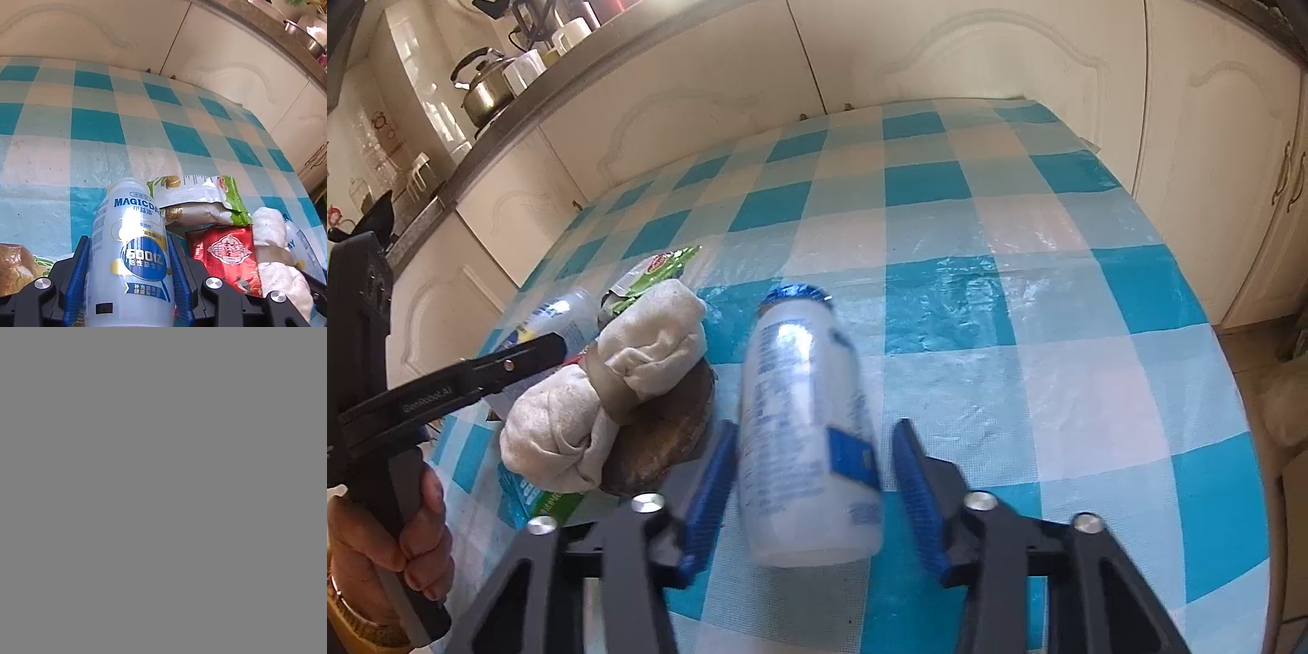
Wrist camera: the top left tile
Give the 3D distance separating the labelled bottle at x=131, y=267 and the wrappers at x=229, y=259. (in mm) Around 72 mm.
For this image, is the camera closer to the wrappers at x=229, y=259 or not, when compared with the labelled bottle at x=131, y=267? No.
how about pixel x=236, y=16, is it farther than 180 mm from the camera Yes.
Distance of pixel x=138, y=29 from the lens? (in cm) Around 32.4 cm.
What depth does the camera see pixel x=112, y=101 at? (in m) Around 0.269 m.
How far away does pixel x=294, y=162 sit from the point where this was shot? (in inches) Around 31.4 in.
